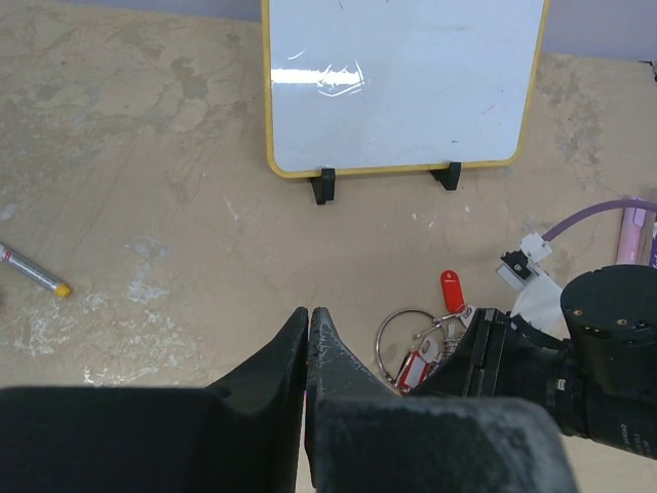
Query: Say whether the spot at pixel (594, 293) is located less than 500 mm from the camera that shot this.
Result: Yes
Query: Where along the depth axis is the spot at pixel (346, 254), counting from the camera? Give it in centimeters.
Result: About 40.8 cm.
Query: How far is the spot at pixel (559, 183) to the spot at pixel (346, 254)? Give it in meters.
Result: Roughly 0.319 m.
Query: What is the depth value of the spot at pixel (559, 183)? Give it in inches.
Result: 20.5 in or so.
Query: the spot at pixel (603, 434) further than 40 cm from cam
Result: No
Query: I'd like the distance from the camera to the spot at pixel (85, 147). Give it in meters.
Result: Close to 0.354 m.
